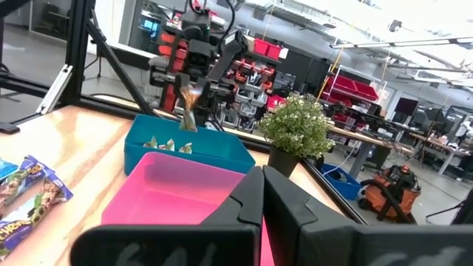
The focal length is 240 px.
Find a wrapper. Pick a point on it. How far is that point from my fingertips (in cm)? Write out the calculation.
Where the fingertips would meet: pixel (260, 175), depth ≈ 10.9 cm
Wrapper: pixel (20, 222), depth ≈ 25.5 cm
Forward = object depth - fingertip depth = 25.5 - 10.9 = 14.6 cm
Right of the fingertips ≈ -24.3 cm
Down from the fingertips ≈ 7.5 cm
Distance = sqrt(forward^2 + right^2 + down^2) = sqrt(14.6^2 + (-24.3)^2 + 7.5^2) = 29.3 cm
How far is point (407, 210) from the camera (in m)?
2.414
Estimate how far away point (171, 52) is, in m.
2.550
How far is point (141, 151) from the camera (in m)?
0.410
